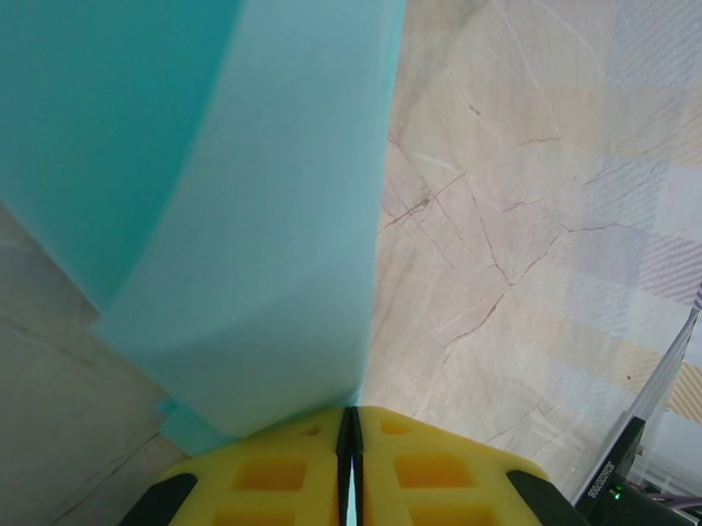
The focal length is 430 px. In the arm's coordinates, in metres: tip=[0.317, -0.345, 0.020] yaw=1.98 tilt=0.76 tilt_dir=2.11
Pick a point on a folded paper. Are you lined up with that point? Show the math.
Folded paper: pixel (241, 219)
Where the gripper would land if it went straight down: (343, 423)
Gap right in the picture ≈ -0.022 m
Gap up in the picture ≈ 0.050 m
Picture right, in the arm's axes = (cos(yaw), sin(yaw)) = (cos(1.98), sin(1.98)) = (-0.398, 0.917)
Picture up, in the arm's axes = (-sin(yaw), cos(yaw)) = (-0.917, -0.398)
Move = gap right * picture right + gap up * picture up = -0.022 * (-0.398, 0.917) + 0.050 * (-0.917, -0.398) = (-0.037, -0.040) m
Target = tip + move = (0.317, -0.345) + (-0.037, -0.040) = (0.280, -0.385) m
Length of the move = sqrt((-0.037)^2 + (-0.040)^2) = 0.054 m
Lined up (within 0.02 m)? 0.054 >= 0.02, so no
